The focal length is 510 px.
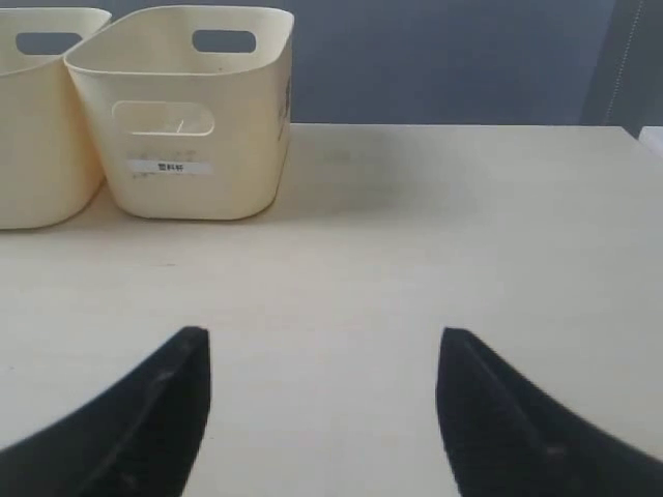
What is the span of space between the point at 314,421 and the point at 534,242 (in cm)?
26.1

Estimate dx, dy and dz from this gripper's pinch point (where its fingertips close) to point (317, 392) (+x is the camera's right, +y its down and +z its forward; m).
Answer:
(-0.007, 0.072, 0.198)

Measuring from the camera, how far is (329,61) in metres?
0.924

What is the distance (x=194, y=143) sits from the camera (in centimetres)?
42.2

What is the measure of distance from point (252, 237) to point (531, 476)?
0.397 metres

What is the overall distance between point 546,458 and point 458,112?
3.149 ft

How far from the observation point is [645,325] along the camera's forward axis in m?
0.367

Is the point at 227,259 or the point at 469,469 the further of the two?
the point at 227,259

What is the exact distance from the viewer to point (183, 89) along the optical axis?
1.281 feet

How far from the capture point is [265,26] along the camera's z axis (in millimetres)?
586

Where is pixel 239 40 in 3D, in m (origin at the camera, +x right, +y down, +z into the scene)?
(-0.122, -0.253, 0.698)

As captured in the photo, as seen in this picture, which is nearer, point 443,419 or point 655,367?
point 443,419

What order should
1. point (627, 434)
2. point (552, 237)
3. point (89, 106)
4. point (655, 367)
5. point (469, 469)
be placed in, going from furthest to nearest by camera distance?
point (552, 237)
point (89, 106)
point (655, 367)
point (627, 434)
point (469, 469)

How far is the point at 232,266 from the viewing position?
42.2 cm

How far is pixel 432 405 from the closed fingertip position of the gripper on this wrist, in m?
0.215

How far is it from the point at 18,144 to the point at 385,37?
2.140 feet

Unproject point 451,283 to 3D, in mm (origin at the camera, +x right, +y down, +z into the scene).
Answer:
(96, 45, 405)

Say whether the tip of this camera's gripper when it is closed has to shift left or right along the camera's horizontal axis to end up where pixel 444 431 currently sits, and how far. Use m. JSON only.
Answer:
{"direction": "right", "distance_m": 0.026}

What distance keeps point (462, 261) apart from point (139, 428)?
0.378 m

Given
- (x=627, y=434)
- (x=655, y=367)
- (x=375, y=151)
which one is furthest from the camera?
(x=375, y=151)

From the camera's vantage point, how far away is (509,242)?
1.480 feet

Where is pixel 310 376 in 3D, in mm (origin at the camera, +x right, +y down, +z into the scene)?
(-13, 96, 329)

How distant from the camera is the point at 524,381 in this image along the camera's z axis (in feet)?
0.306

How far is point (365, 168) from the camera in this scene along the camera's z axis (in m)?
0.566

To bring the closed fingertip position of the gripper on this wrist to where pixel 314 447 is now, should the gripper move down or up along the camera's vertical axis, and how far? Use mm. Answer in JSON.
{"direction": "down", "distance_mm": 92}

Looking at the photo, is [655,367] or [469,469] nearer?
[469,469]

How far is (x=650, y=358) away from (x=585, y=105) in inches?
29.39
